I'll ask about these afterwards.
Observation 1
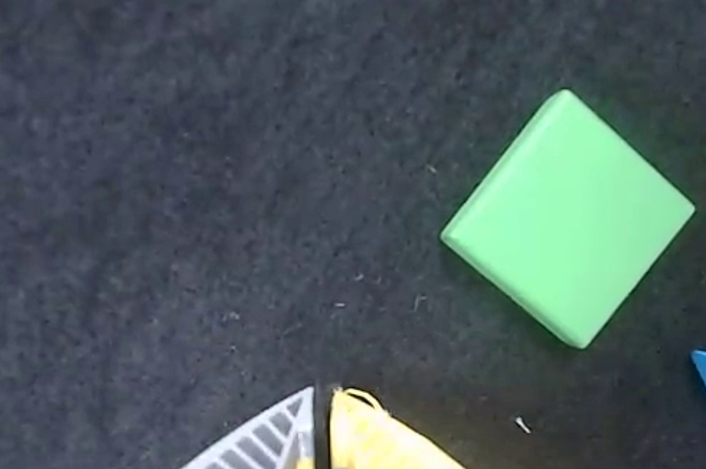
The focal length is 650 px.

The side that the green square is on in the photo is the right.
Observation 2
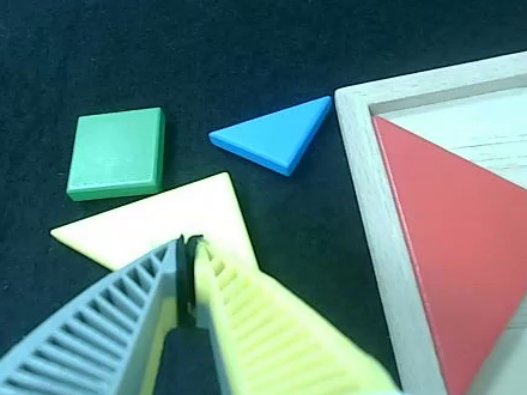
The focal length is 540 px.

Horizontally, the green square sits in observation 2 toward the left.
